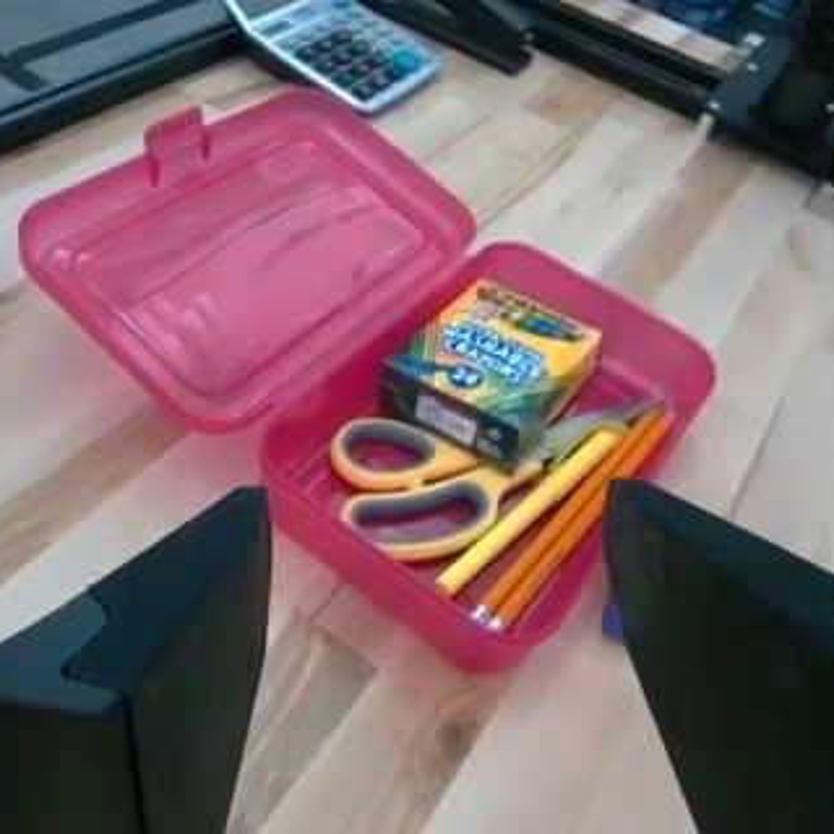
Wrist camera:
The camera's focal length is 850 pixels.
(1) How broad is the green-and-yellow crayon box @ (491, 371)? Reply in plain English.
Solution: The breadth of the green-and-yellow crayon box @ (491, 371) is about 3.1 in.
(2) Find the depth of the tray @ (394, 574). Reply in plain English.
Solution: Along the camera's viewing axis, the tray @ (394, 574) is 12.7 in out.
(3) Depth of the green-and-yellow crayon box @ (491, 371) from the viewer? Reply in plain English.
Solution: The range from the camera to the green-and-yellow crayon box @ (491, 371) is 15.3 in.
